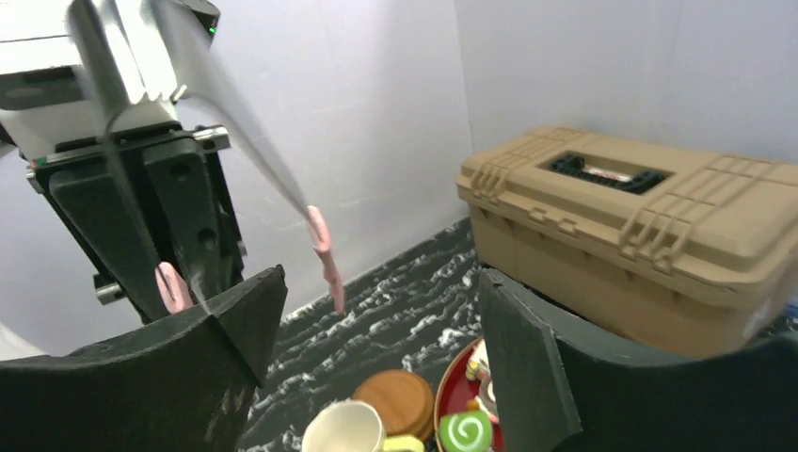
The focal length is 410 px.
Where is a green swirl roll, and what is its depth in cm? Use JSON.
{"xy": [463, 431], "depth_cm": 45.7}
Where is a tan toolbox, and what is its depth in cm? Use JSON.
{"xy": [640, 217], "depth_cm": 45.4}
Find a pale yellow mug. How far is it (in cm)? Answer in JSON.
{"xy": [343, 428], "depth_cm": 42.2}
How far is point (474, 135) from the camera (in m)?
0.962
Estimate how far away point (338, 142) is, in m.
0.783
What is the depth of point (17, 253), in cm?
56.5
